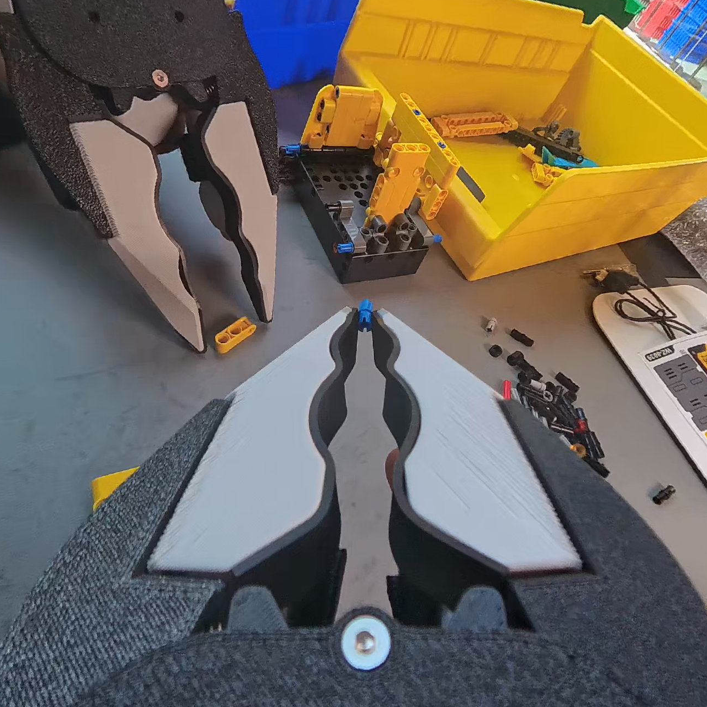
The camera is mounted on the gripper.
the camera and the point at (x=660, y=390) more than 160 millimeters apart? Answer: Yes.
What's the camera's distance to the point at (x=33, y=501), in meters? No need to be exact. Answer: 0.17 meters.
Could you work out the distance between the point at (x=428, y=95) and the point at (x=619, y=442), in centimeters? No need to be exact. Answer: 33 centimeters.
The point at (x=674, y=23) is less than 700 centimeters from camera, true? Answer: Yes.
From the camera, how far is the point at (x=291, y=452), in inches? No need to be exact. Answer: 3 inches.
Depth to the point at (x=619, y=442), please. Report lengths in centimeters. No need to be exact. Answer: 27 centimeters.
